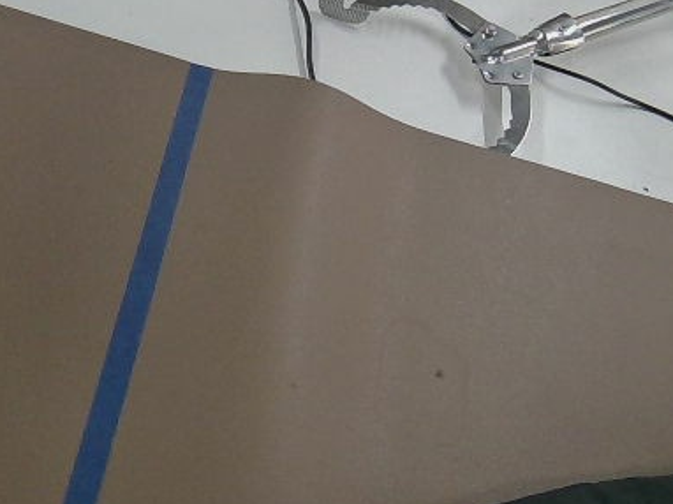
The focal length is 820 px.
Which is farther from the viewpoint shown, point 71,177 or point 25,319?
point 71,177

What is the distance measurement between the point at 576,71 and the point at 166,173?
14.46 inches

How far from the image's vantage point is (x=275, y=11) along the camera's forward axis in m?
0.525

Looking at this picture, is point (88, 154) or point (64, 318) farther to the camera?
point (88, 154)

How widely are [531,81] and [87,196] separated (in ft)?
1.068

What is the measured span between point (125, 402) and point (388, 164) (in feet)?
0.500

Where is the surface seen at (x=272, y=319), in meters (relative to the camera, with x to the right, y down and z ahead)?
(-0.025, 0.026, 0.318)

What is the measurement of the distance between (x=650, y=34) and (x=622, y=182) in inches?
6.15

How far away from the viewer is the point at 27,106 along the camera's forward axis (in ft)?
1.070

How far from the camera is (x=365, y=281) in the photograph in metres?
0.337

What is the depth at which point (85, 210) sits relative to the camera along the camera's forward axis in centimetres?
31.5

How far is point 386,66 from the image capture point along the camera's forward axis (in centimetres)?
53.2

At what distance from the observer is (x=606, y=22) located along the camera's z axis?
1.863ft

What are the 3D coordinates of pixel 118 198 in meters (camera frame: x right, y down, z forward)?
(-0.085, -0.021, 0.321)

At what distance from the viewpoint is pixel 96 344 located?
0.295 m

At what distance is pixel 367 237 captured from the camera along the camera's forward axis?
1.136 feet

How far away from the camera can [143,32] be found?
48.8 centimetres

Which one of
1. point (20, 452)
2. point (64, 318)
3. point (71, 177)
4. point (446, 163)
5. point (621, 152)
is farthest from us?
point (621, 152)

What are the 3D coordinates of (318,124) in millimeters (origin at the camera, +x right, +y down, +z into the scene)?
(-8, -57, 362)

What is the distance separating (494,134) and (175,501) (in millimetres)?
337

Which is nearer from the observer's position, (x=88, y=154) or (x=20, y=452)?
(x=20, y=452)

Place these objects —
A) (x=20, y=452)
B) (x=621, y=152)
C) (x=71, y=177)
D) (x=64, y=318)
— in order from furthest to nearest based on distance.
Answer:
(x=621, y=152) → (x=71, y=177) → (x=64, y=318) → (x=20, y=452)

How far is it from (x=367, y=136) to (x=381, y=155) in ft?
0.036
